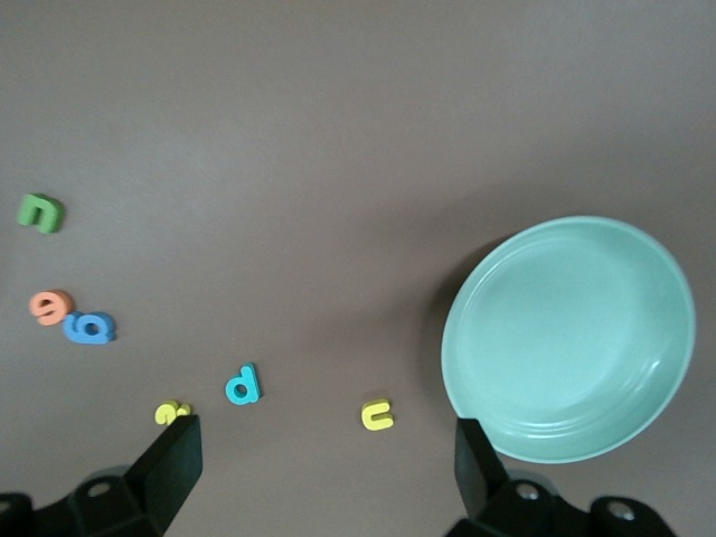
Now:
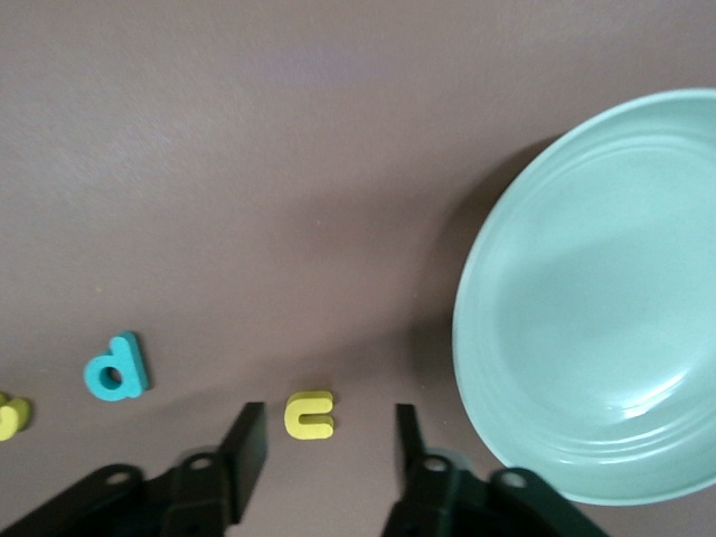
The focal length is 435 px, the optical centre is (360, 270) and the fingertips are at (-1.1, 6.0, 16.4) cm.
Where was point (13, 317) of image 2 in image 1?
[184, 355]
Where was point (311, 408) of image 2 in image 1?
[377, 410]
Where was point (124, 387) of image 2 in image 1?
[248, 396]
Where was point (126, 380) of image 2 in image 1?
[250, 392]
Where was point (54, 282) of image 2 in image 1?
[208, 334]
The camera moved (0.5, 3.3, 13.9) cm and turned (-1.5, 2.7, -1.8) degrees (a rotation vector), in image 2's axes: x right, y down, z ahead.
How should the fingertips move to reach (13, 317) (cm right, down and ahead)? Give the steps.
Match in image 1: (184, 355)
Lens distortion: small
With the camera's turn undone = (184, 355) rotated by (1.5, -2.7, 1.8) degrees = (158, 339)
Parallax in x = 158 - 13 = 145 px
Pixels from centre = 158 - 360 = -202 px
Depth = (focal length * move right - pixels from centre * move ahead) / parallax = (435 * 0.5 - (-202) * 13.9) / 145 = (217.5 - (-2807.8)) / 145 = 3025.3 / 145 = 20.9 cm
Right of the camera: about -16.9 cm
Down from the camera: about 2.3 cm
From the fingertips = (right, down, depth) - fingertips = (-16.9, 2.3, 20.9) - (-1.1, 6.0, 16.4) = (-15.8, -3.7, 4.5) cm
Between the fingers? no
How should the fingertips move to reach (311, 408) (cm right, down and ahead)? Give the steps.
Match in image 1: (377, 410)
Lens distortion: too large to triangulate
Depth: about 21.4 cm
Right of the camera = (x - centre x) * depth / focal length = (311 - 360) * 21.4 / 435 = -2.4 cm
Down from the camera = (y - centre y) * depth / focal length = (408 - 270) * 21.4 / 435 = 6.8 cm
From the fingertips = (right, down, depth) - fingertips = (-2.4, 6.8, 21.4) - (-1.1, 6.0, 16.4) = (-1.3, 0.8, 5.0) cm
Between the fingers? no
